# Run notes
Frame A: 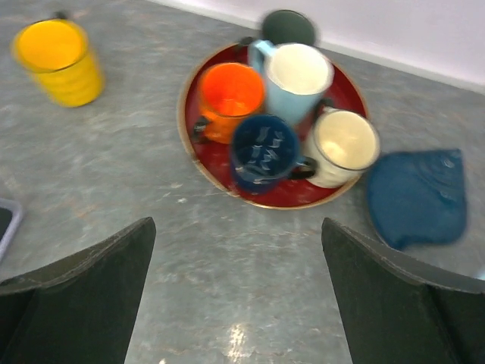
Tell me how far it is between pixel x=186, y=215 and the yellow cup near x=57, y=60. roughly 30 cm
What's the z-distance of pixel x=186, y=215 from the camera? roughly 42 cm
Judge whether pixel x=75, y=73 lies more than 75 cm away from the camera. no
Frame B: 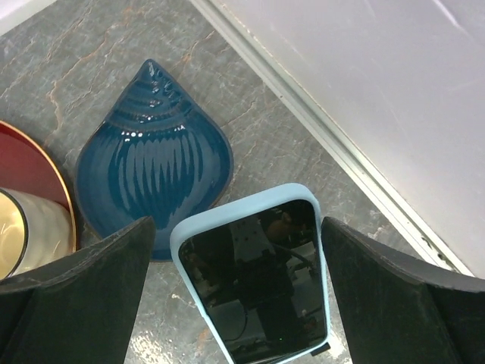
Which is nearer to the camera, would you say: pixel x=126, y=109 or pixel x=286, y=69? pixel x=126, y=109
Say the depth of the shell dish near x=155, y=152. roughly 32 cm
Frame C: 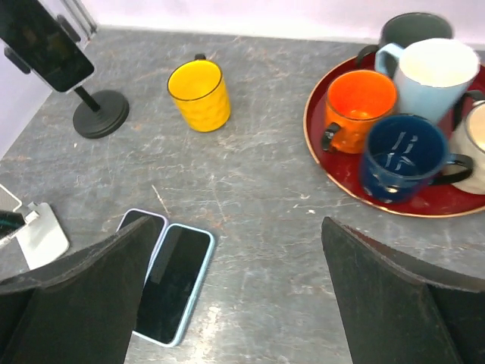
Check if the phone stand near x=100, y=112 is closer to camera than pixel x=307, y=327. no
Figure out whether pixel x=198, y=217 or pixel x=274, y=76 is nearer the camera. pixel x=198, y=217
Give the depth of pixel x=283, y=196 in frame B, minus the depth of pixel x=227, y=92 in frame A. -29 cm
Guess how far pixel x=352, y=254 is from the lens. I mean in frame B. roughly 11 cm
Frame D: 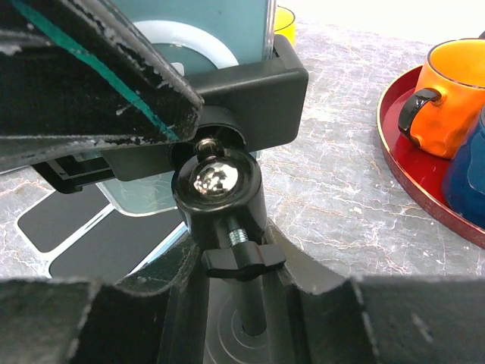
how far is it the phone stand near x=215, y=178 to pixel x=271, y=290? roughly 4 cm
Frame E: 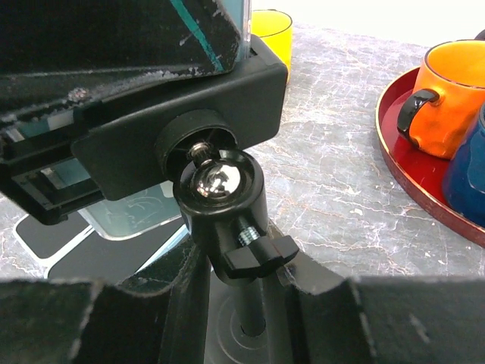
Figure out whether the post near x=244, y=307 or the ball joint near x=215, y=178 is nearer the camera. the ball joint
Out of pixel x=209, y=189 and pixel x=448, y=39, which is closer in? pixel x=209, y=189
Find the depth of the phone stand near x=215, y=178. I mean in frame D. roughly 9 cm
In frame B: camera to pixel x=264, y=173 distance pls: roughly 34 cm
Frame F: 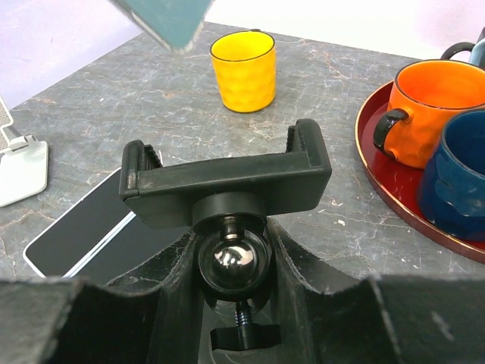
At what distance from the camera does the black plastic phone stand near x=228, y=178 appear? roughly 10 cm
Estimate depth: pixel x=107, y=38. roughly 70 cm
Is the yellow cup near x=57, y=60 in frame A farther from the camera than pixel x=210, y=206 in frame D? yes
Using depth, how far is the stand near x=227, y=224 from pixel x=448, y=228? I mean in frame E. roughly 25 cm
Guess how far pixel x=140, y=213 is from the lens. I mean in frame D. roughly 14 cm
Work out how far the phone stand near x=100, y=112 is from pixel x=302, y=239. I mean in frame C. roughly 44 cm
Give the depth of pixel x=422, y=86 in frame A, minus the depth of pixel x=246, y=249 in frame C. 15 cm
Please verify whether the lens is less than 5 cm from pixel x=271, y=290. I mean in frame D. no
